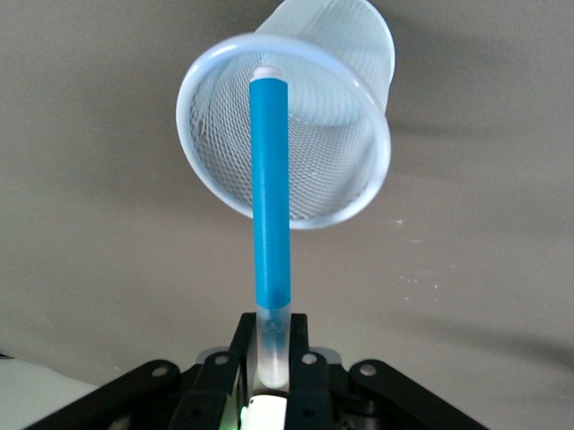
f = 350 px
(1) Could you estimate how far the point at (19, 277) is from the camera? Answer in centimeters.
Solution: 54.0 cm
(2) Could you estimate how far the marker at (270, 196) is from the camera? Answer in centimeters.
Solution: 12.6 cm
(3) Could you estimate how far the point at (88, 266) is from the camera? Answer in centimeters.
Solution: 45.9 cm
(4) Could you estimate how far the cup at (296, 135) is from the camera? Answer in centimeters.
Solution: 22.4 cm
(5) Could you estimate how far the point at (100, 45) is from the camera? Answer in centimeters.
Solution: 24.0 cm
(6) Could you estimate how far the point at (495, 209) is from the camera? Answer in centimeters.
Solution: 25.0 cm
